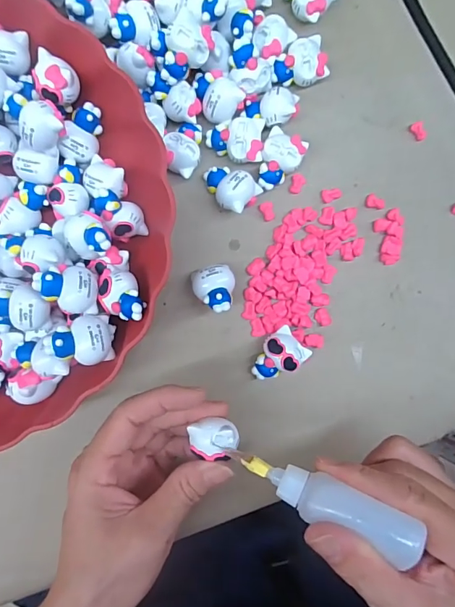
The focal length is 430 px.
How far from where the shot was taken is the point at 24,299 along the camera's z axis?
0.226 meters

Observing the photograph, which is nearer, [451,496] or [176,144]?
[451,496]

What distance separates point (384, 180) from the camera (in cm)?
29.0

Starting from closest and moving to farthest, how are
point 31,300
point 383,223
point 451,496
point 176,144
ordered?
point 451,496
point 31,300
point 176,144
point 383,223

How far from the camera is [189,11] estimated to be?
0.244 m

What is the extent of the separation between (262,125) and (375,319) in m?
0.143

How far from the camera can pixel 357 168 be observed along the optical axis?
290mm

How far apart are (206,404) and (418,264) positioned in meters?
0.171

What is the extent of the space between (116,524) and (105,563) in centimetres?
1.8

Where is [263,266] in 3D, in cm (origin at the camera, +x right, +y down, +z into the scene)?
(2.3, -2.4, 27.5)

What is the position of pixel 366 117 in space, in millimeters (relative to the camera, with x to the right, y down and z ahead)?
(92, -123, 292)

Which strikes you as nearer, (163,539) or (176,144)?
(163,539)

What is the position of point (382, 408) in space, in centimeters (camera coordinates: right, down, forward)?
(10.1, 6.9, 28.2)

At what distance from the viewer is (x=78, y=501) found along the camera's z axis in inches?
8.21

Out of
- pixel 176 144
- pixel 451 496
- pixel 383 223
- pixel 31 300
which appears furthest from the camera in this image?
pixel 383 223

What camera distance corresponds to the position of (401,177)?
0.291m

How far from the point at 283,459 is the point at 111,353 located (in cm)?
13.0

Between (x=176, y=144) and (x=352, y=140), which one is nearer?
(x=176, y=144)

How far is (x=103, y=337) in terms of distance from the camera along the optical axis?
22.4 cm

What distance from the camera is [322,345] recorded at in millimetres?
282

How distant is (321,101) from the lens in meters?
0.289

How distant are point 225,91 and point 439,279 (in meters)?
0.182

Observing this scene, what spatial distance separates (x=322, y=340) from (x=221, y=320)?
2.65 inches
